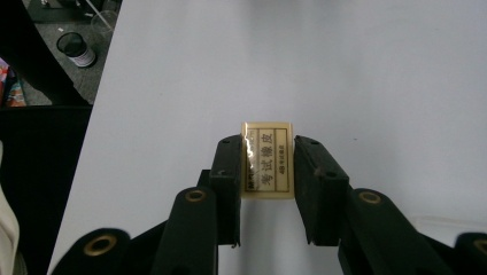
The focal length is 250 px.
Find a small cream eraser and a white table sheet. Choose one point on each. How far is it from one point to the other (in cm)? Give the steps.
Small cream eraser: at (267, 157), depth: about 9.6 cm
White table sheet: at (345, 69), depth: about 16.1 cm
Offset in the image plane: about 7.7 cm
Depth offset = 16.1 - 9.6 = 6.5 cm
Distance = sqrt(offset in the image plane^2 + depth offset^2) = sqrt(7.7^2 + 6.5^2) = 10.1 cm
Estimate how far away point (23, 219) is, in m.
0.238
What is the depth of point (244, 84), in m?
0.159
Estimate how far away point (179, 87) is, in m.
0.159
